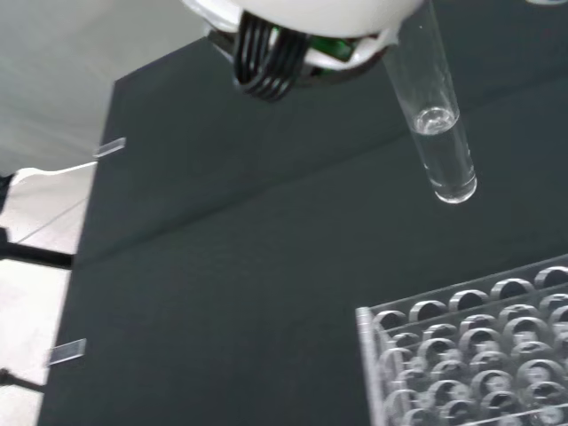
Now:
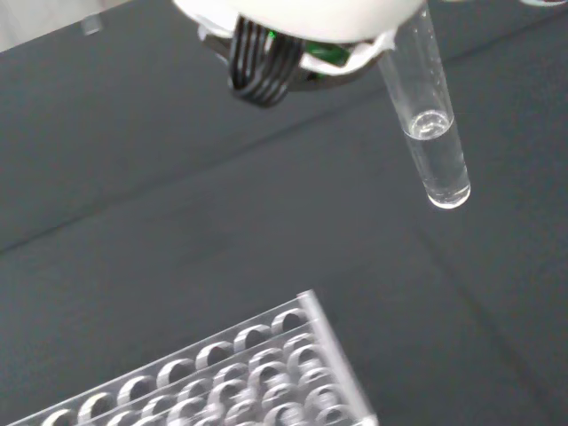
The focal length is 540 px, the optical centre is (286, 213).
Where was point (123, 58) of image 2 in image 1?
out of view
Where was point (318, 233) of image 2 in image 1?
out of view
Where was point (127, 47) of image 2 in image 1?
out of view
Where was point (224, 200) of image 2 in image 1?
out of view
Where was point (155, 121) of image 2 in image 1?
[529, 15]
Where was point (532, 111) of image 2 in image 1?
out of view
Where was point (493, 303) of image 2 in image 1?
out of view
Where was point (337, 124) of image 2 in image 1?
out of view
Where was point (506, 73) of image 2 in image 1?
out of view
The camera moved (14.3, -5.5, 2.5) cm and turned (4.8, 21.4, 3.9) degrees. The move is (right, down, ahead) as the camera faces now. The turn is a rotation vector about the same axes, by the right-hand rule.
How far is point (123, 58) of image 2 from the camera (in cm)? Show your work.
Match in image 1: out of view, so can't triangulate
Estimated depth ≈ 62.5 cm
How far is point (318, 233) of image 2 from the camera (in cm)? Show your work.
Match in image 1: out of view, so can't triangulate
Estimated depth ≈ 43.2 cm
